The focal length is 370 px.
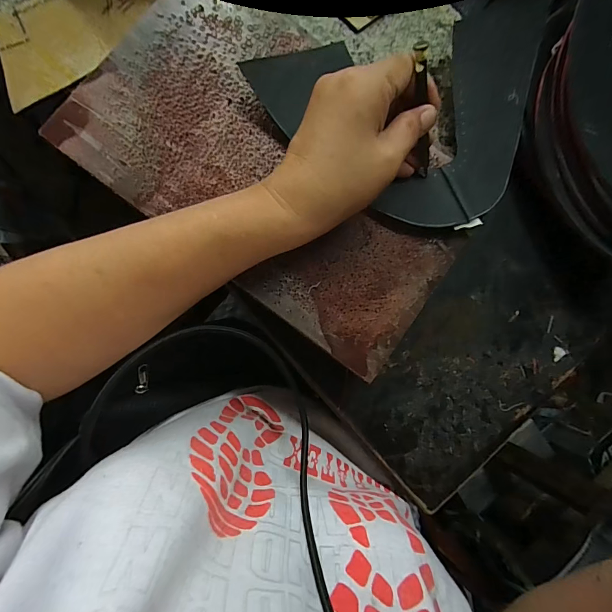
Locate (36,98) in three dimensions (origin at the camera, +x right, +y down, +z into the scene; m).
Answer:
(-0.188, -0.145, 0.259)

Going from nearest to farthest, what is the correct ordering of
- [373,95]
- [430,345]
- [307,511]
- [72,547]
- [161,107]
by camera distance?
[72,547] → [373,95] → [307,511] → [161,107] → [430,345]

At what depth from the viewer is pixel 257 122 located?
26.7cm

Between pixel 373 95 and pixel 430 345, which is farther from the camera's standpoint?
pixel 430 345

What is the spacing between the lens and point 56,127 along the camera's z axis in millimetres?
245

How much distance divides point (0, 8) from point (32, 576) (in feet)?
1.18

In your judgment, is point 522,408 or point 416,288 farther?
point 522,408

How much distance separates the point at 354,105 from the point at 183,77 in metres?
0.14

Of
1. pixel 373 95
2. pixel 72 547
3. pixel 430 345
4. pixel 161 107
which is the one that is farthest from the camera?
pixel 430 345

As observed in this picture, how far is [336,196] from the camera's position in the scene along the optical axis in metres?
0.21

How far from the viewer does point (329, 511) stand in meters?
0.23

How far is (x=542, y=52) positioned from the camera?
1.001ft

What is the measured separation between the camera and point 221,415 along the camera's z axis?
28.6 cm

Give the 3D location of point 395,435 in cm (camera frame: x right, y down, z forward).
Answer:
(7.5, 10.8, 30.2)

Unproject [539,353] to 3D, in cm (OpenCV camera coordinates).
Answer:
(20.7, 4.3, 32.7)

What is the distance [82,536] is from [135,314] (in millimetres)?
112

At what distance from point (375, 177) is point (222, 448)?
195 millimetres

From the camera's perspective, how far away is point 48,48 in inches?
10.50

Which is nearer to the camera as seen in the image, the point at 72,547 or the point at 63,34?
the point at 72,547

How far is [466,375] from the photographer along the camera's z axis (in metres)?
0.32

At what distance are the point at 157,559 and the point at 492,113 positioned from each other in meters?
0.37

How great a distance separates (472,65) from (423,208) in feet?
0.41

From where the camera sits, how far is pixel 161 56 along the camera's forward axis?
26.0 centimetres
